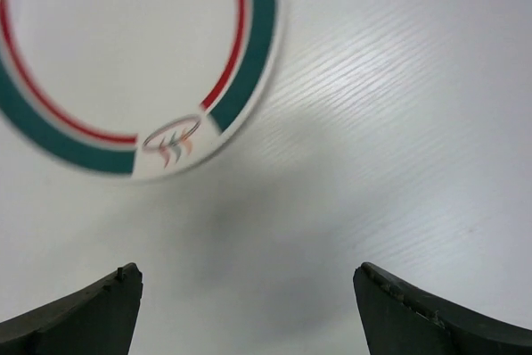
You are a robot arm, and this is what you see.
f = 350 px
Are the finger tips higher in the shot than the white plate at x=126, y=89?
no
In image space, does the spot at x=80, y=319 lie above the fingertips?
no
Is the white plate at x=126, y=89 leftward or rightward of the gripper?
left
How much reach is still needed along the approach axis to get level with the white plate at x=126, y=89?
0.129 m
